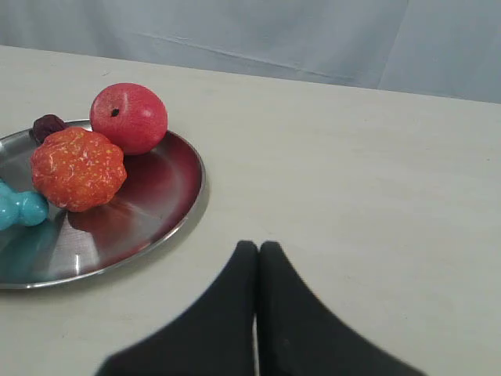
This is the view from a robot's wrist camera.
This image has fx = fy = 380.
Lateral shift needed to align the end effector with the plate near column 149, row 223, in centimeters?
10 centimeters to the left
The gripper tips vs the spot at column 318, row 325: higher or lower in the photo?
higher
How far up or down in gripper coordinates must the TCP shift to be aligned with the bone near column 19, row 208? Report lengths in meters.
0.08 meters down
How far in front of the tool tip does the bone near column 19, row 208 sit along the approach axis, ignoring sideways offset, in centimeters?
22 centimeters
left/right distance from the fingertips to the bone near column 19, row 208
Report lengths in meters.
0.21 meters to the left
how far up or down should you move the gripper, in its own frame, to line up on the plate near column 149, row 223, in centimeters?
11 centimeters down
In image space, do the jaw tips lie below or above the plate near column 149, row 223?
below
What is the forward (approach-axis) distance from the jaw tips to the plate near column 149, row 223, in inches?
9 inches
